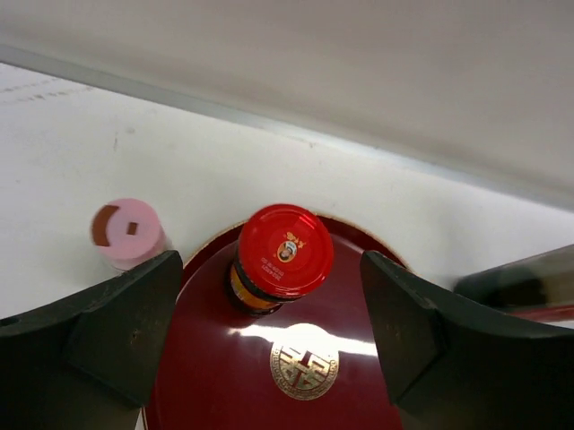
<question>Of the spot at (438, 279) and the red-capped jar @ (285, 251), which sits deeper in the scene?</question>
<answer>spot at (438, 279)</answer>
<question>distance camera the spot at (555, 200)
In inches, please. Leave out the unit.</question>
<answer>21.1</answer>
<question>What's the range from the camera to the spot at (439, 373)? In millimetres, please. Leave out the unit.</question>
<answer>74</answer>
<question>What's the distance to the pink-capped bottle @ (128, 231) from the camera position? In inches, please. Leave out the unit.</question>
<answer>9.7</answer>
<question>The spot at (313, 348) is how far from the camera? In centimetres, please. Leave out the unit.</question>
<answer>35.2</answer>
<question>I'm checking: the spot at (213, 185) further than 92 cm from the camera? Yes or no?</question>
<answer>no</answer>
